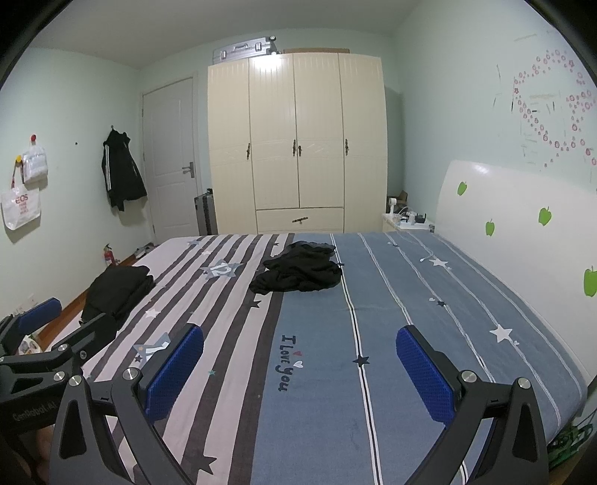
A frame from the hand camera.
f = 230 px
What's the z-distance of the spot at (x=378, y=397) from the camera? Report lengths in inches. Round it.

17 inches

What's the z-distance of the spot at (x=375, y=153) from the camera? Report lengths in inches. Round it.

69 inches

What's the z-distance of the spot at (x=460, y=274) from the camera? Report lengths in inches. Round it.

35 inches

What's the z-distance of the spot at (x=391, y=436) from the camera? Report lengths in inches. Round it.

13 inches

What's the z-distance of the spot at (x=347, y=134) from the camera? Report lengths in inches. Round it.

67 inches

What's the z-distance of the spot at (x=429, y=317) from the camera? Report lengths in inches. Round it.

26 inches

